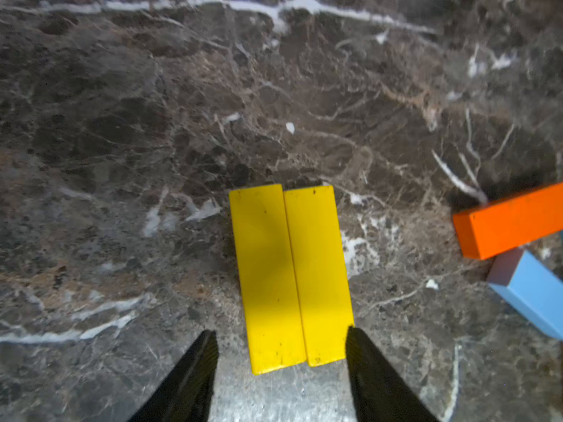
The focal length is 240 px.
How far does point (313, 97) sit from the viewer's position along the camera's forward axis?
15.5 centimetres

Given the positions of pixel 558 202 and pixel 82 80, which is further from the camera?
pixel 558 202

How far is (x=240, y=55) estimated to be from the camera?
14.7 cm

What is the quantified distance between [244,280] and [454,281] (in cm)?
14.4

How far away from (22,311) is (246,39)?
7.37 inches

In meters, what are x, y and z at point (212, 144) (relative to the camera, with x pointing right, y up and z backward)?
(-0.042, 0.037, -0.140)

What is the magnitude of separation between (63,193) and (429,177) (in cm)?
22.5

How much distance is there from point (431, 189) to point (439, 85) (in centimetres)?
7.5

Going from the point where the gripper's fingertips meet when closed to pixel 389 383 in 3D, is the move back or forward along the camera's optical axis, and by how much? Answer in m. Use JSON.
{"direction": "back", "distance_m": 0.030}

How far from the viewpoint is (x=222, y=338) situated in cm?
13.5

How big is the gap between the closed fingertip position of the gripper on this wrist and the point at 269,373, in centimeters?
5.8

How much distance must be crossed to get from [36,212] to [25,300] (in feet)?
0.136

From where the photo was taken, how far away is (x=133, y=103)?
0.438 feet

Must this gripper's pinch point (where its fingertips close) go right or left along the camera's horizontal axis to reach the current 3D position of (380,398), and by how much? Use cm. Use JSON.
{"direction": "right", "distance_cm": 2.9}

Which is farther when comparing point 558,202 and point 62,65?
point 558,202

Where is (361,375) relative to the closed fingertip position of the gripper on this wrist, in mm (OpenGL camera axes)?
(28, -4, 14)

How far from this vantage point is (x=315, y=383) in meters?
0.143

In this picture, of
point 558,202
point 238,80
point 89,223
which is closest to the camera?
point 89,223

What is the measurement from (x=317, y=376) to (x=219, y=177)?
0.410 ft

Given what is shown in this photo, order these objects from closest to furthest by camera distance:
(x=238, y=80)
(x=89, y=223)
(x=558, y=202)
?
(x=89, y=223) → (x=238, y=80) → (x=558, y=202)

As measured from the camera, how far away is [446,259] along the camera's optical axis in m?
0.165

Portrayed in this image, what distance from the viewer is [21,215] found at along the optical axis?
0.120 metres

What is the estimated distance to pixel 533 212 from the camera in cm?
16.4

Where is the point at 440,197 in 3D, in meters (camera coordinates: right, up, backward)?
(0.111, 0.009, -0.167)

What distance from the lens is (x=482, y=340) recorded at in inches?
6.54

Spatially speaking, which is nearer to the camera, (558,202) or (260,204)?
(260,204)

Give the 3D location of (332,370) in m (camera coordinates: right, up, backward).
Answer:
(0.031, -0.090, -0.145)
